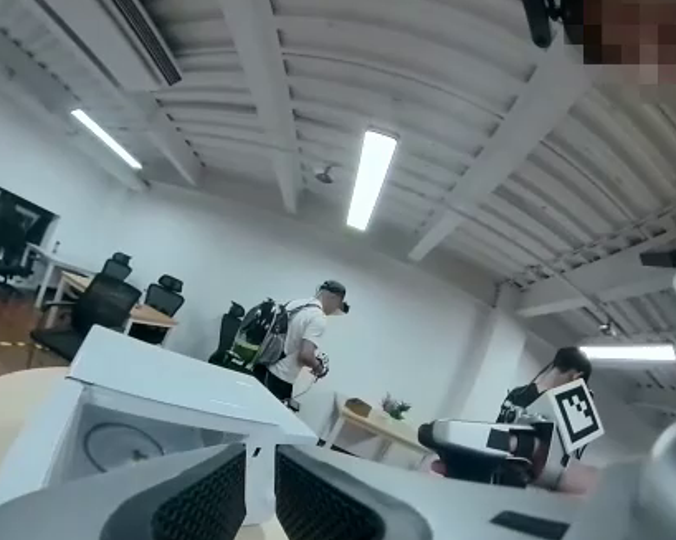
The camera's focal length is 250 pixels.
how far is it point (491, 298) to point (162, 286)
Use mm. 4396 millimetres
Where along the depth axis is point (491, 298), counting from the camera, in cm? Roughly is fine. 345 centimetres
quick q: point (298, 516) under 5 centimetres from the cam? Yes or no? No
